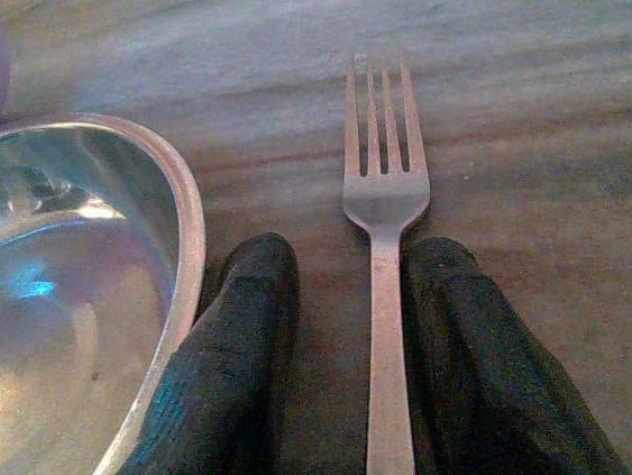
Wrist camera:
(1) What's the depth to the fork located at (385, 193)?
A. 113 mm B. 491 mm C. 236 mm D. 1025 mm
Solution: A. 113 mm
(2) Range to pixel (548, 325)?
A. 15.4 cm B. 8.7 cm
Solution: B. 8.7 cm
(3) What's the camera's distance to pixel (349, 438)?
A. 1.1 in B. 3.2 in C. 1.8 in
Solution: B. 3.2 in
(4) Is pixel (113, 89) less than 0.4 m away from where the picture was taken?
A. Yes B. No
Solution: A. Yes
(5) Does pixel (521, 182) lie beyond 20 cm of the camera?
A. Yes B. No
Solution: B. No
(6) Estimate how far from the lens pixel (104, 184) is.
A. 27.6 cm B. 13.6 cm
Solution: B. 13.6 cm
